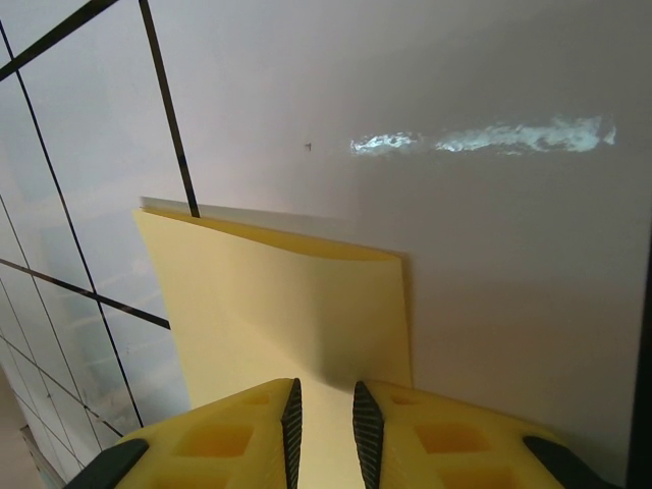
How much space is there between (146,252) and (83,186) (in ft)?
0.142

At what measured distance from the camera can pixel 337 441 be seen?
0.103 metres

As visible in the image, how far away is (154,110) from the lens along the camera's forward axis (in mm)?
106

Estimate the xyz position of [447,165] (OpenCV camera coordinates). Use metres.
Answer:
(0.019, -0.013, 0.062)

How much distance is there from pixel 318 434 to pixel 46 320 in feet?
0.795

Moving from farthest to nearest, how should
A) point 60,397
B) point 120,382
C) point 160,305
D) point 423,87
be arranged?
point 60,397 → point 120,382 → point 160,305 → point 423,87

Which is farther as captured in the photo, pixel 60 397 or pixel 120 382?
pixel 60 397

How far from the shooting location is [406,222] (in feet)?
0.229

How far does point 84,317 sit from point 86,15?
153mm

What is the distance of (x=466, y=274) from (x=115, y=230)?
0.130m

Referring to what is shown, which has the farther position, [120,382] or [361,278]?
[120,382]

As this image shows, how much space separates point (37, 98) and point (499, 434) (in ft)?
0.610

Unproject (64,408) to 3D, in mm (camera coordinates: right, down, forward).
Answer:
(-215, 131, 329)

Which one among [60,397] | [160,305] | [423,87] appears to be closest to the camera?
[423,87]

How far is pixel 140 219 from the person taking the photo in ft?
0.426

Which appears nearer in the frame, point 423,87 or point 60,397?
point 423,87

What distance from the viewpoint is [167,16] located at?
9.1 cm

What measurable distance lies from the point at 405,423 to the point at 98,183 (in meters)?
0.132

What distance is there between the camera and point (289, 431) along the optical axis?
0.078 m

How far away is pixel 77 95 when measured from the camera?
0.131 meters

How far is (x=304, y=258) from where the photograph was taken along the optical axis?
85 mm

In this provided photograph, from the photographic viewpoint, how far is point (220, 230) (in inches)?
4.01

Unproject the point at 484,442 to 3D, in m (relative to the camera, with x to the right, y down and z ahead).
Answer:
(0.026, 0.031, 0.065)
